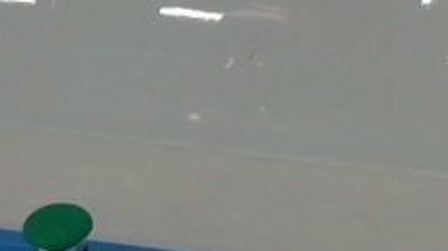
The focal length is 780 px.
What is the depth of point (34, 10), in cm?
64.4
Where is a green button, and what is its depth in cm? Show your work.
Location: (59, 226)
Opposite edges: (24, 227), (90, 227)
Size in pixels = 90 - 24 = 66 px
True size: about 3.7 cm
Depth = focal length * true size / size in pixels = 780 * 3.7 / 66 = 43.7 cm
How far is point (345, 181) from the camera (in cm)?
61.8
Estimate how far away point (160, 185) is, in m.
0.600
